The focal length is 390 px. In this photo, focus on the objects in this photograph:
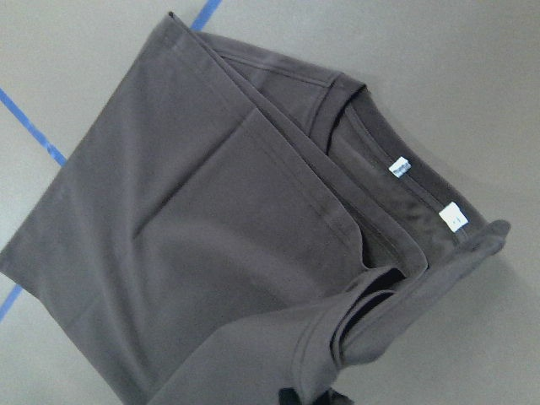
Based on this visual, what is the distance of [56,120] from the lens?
0.39m

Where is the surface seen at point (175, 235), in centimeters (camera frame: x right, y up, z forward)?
(-8.7, -3.2, 35.6)

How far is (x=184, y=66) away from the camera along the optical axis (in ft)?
1.09

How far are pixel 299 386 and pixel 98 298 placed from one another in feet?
0.98

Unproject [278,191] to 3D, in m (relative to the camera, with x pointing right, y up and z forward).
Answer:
(0.006, 0.008, 0.320)

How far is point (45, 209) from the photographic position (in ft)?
1.32

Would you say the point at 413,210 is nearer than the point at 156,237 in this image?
Yes

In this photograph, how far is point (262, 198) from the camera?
32.5 centimetres

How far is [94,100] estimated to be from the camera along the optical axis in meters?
0.37

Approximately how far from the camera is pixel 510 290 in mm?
274

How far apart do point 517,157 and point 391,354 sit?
0.565ft

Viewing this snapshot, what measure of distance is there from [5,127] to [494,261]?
47.2cm

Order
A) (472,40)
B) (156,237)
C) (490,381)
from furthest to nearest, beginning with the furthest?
(156,237), (490,381), (472,40)

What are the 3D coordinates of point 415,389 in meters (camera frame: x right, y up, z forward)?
(0.112, -0.147, 0.303)

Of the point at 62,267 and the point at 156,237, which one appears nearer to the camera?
the point at 156,237

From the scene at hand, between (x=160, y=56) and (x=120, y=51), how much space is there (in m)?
0.04

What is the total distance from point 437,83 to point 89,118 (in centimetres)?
30.7

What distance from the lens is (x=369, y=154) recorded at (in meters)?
0.29

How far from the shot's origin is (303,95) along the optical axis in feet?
1.00

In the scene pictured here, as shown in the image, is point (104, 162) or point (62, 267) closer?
point (104, 162)

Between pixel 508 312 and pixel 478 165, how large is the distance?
0.11 metres

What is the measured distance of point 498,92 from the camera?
263mm

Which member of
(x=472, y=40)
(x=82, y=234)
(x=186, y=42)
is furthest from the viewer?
(x=82, y=234)
